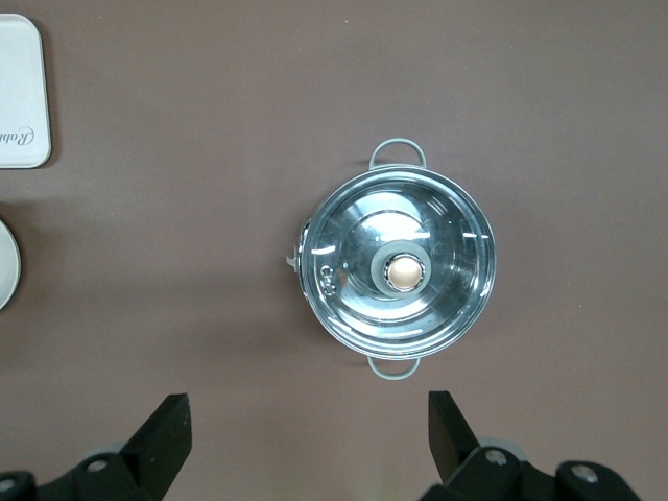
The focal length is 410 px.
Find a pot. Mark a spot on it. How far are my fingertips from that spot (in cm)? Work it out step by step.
Where the fingertips would meet: pixel (309, 399), depth ≈ 16.4 cm
Pot: pixel (396, 269), depth ≈ 45.3 cm
Forward = object depth - fingertip depth = 45.3 - 16.4 = 28.9 cm
Right of the fingertips ≈ 7.7 cm
Down from the fingertips ≈ -4.0 cm
Total distance = √(forward² + right² + down²) = √(28.9² + 7.7² + (-4.0)²) = 30.2 cm
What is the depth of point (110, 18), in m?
0.595
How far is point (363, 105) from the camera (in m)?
0.608
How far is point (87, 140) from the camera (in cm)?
61.4
